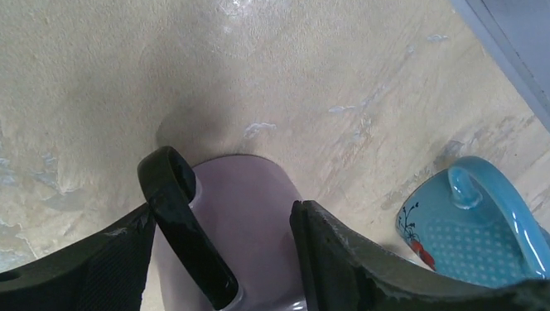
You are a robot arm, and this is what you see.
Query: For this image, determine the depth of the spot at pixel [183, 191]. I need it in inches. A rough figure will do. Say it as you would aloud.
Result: five inches
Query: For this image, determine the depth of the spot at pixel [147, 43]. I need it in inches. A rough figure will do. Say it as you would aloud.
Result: five inches
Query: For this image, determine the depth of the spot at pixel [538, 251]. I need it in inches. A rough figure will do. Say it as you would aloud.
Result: nine inches
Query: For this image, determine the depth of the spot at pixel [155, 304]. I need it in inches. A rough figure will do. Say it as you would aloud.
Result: nine inches
